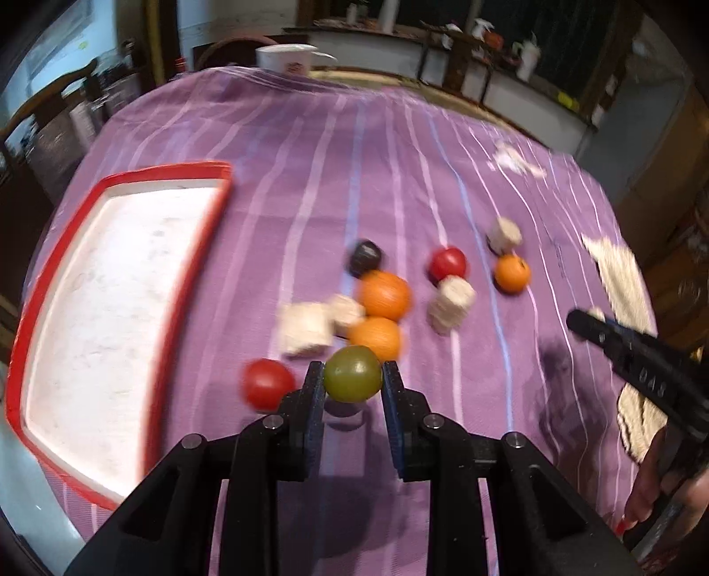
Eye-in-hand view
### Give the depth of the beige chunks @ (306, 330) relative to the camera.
6.1 in.

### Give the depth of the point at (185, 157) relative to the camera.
9.7 in.

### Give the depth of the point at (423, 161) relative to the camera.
11.5 in.

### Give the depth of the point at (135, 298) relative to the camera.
6.6 in.

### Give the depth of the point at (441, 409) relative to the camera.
6.3 in.

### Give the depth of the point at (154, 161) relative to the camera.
9.6 in.

